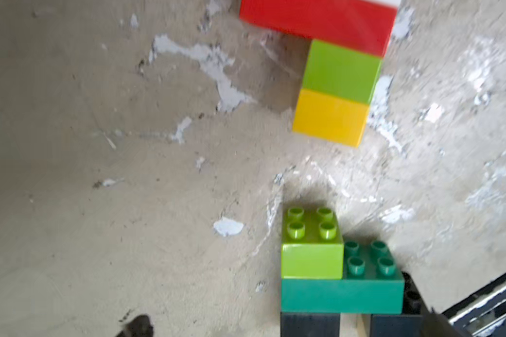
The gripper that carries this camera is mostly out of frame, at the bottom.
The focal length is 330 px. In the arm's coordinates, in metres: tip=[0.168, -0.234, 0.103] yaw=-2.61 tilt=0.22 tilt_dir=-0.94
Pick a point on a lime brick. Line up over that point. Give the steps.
Lime brick: at (313, 241)
Spot straight below the gripper: (295, 202)
Error right in the picture ≈ 0.010 m
Error up in the picture ≈ -0.011 m
Picture right, in the arm's axes = (cos(yaw), sin(yaw)) = (cos(-2.61), sin(-2.61)) = (-0.862, -0.507)
Picture up, in the arm's axes = (-sin(yaw), cos(yaw)) = (0.507, -0.862)
Move = error right × picture right + error up × picture up = 0.010 × (-0.862, -0.507) + (-0.011) × (0.507, -0.862) = (-0.014, 0.004) m
New position = tip + move = (0.168, -0.234) + (-0.014, 0.004) = (0.154, -0.230) m
Length of the move = √((-0.014)² + 0.004²) = 0.015 m
Lined up already (within 0.02 m)? 0.015 < 0.02, so yes
